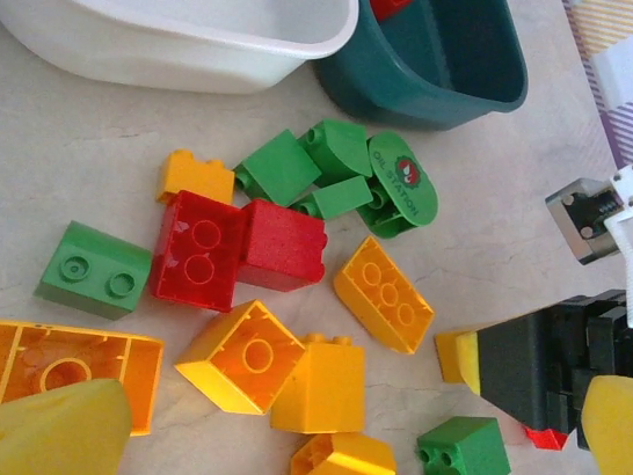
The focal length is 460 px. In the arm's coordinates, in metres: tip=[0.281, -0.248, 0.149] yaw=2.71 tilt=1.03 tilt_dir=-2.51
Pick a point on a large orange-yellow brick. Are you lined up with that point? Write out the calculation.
Large orange-yellow brick: at (341, 467)
Spot straight below the gripper: (154, 412)
Offset right in the image ≈ 0.075 m
Offset up in the image ≈ -0.023 m
Image right, in the arm's axes = (cos(yaw), sin(yaw)) = (cos(2.71), sin(2.71)) = (-0.908, 0.418)
Image up, in the arm's axes = (-sin(yaw), cos(yaw)) = (-0.418, -0.908)
Move = offset right * image right + offset up * image up = 0.075 * (-0.908, 0.418) + (-0.023) * (-0.418, -0.908) = (-0.058, 0.052) m
Target = tip + move = (0.281, -0.248) + (-0.058, 0.052) = (0.223, -0.196) m
Length of the move = sqrt((-0.058)^2 + 0.052^2) = 0.078 m
Lined up (within 0.02 m)? 0.078 >= 0.02, so no
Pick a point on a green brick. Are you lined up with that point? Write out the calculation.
Green brick: at (96, 272)
Spot straight below the gripper: (154, 412)
Offset right in the image ≈ -0.037 m
Offset up in the image ≈ 0.046 m
Image right, in the arm's axes = (cos(yaw), sin(yaw)) = (cos(2.71), sin(2.71)) = (-0.908, 0.418)
Image up, in the arm's axes = (-sin(yaw), cos(yaw)) = (-0.418, -0.908)
Move = offset right * image right + offset up * image up = -0.037 * (-0.908, 0.418) + 0.046 * (-0.418, -0.908) = (0.014, -0.057) m
Target = tip + move = (0.281, -0.248) + (0.014, -0.057) = (0.295, -0.305) m
Length of the move = sqrt(0.014^2 + (-0.057)^2) = 0.059 m
Lined up (within 0.02 m)? 0.059 >= 0.02, so no
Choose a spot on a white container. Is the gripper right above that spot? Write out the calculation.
White container: at (227, 12)
Spot straight below the gripper: (154, 412)
Offset right in the image ≈ 0.003 m
Offset up in the image ≈ 0.215 m
Image right, in the arm's axes = (cos(yaw), sin(yaw)) = (cos(2.71), sin(2.71)) = (-0.908, 0.418)
Image up, in the arm's axes = (-sin(yaw), cos(yaw)) = (-0.418, -0.908)
Move = offset right * image right + offset up * image up = 0.003 * (-0.908, 0.418) + 0.215 * (-0.418, -0.908) = (-0.093, -0.194) m
Target = tip + move = (0.281, -0.248) + (-0.093, -0.194) = (0.188, -0.442) m
Length of the move = sqrt((-0.093)^2 + (-0.194)^2) = 0.215 m
Lined up (within 0.02 m)? 0.215 >= 0.02, so no
